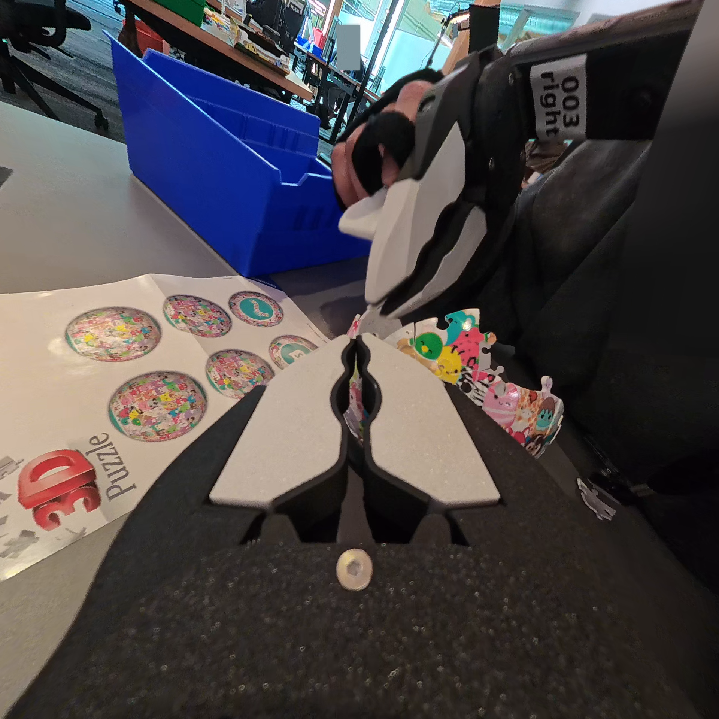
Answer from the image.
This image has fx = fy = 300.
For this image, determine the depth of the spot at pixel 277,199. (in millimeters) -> The z-distance from the camera to the spot at pixel 277,199 is 229 millimeters.
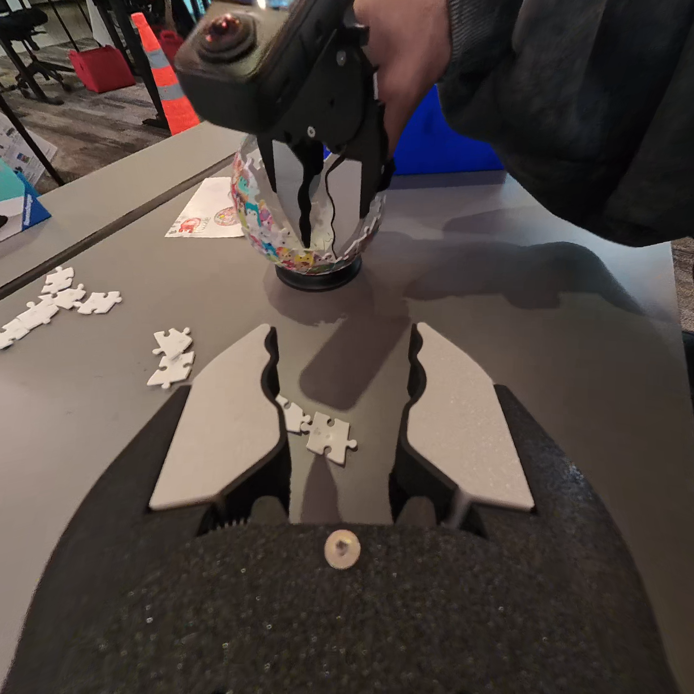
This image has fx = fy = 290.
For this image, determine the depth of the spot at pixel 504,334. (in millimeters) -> The z-distance from the camera to the spot at pixel 504,334 is 249 millimeters.
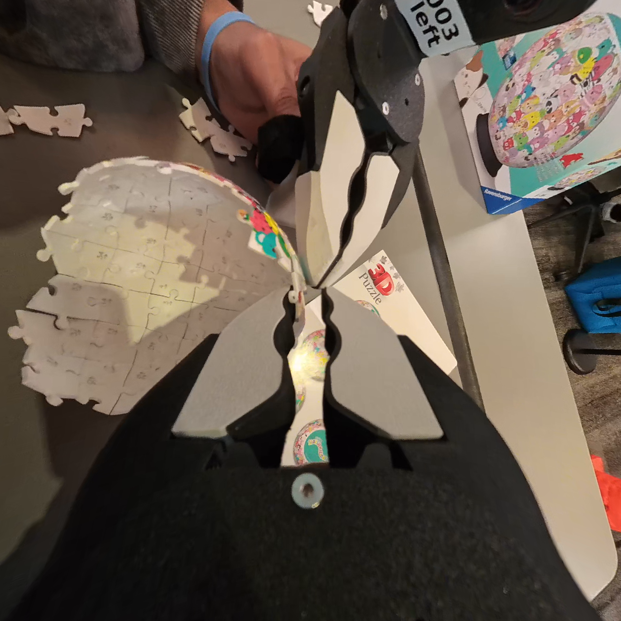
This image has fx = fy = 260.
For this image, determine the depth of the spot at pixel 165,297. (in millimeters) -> The z-distance from the camera to the spot at pixel 165,297 is 172 millimeters.
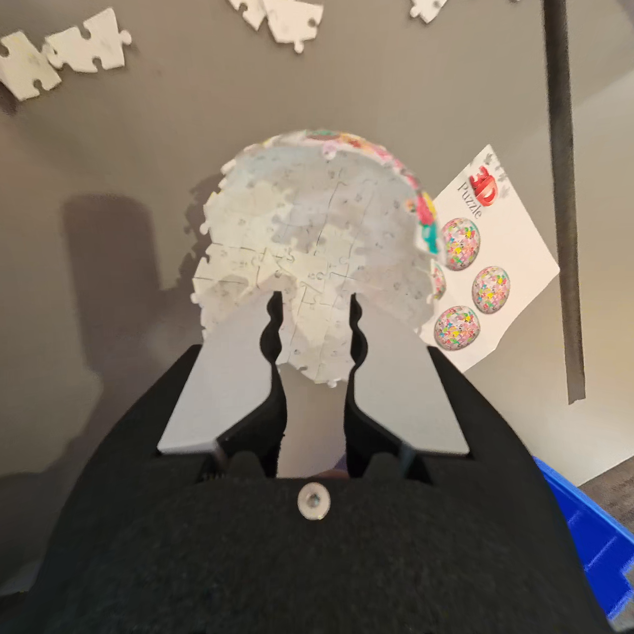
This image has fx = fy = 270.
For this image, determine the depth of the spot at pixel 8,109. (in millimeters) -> The z-distance from the camera to the spot at pixel 8,109 is 153 millimeters.
